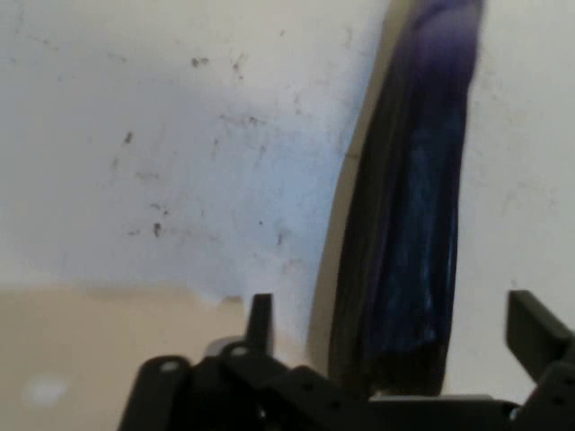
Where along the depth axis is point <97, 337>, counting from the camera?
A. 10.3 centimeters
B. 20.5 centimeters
B
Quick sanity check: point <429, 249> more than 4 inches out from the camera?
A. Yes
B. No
A
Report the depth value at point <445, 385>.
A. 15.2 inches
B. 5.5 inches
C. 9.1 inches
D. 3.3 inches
C
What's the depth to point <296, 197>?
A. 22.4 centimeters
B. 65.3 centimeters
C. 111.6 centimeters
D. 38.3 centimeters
A
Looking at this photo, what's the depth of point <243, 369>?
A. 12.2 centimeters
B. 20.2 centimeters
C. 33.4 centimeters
A
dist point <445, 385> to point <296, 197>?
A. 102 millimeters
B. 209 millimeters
A
